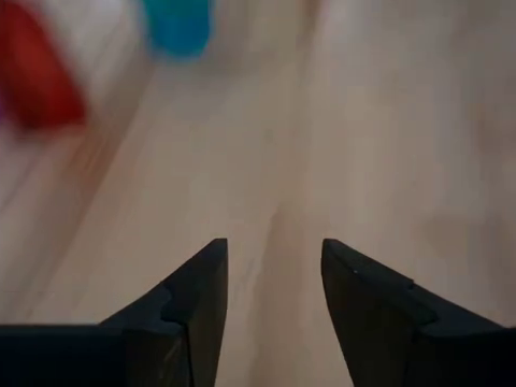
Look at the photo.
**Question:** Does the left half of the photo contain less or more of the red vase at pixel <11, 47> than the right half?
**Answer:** more

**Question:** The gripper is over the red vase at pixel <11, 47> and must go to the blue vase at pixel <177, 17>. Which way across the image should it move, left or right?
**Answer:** right

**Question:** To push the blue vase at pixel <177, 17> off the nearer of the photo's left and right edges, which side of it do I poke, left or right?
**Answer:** right

